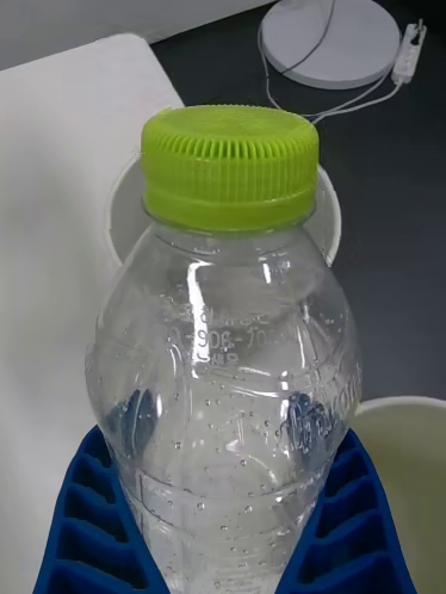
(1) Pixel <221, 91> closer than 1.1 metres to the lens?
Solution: no
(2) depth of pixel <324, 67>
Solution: 1.79 metres
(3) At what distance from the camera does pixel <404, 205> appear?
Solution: 1.56 metres
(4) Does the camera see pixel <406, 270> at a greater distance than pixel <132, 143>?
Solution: yes
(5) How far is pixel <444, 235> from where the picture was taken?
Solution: 1.51 metres
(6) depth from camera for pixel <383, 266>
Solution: 1.47 metres
